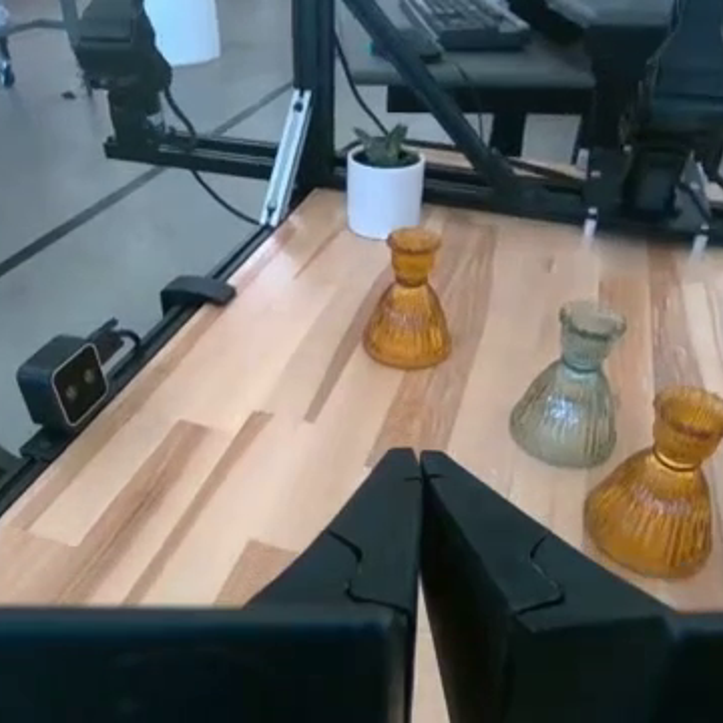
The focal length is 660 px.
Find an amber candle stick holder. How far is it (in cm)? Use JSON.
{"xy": [647, 509], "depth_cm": 33.9}
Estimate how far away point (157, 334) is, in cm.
50.7
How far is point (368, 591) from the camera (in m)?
0.062
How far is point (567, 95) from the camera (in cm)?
93.0
